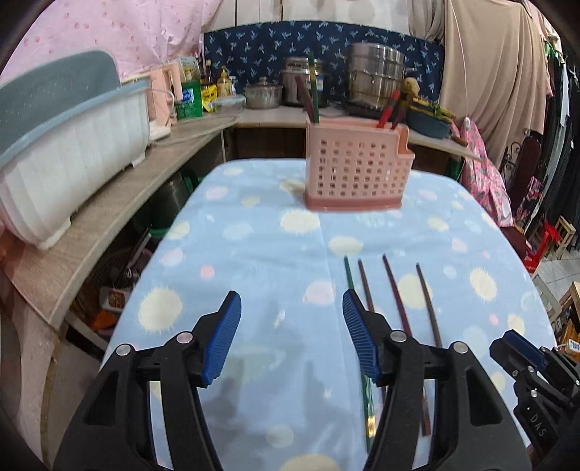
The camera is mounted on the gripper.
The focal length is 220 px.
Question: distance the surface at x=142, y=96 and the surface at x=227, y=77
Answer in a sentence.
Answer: The actual distance between the surface at x=142, y=96 and the surface at x=227, y=77 is close to 33.2 inches.

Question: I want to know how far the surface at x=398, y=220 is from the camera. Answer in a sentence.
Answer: The camera is separated from the surface at x=398, y=220 by 13.9 inches.

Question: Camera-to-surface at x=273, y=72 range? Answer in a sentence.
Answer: The distance between the lens and the surface at x=273, y=72 is 41.5 inches.

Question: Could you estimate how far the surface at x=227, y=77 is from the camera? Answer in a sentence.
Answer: Looking through the camera, the surface at x=227, y=77 is about 37.2 inches away.

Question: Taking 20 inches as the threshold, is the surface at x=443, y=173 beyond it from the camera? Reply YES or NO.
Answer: YES

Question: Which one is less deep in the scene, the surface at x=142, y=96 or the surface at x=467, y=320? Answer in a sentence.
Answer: The surface at x=142, y=96 and the surface at x=467, y=320 differ in depth, and the closer of them is the surface at x=467, y=320.

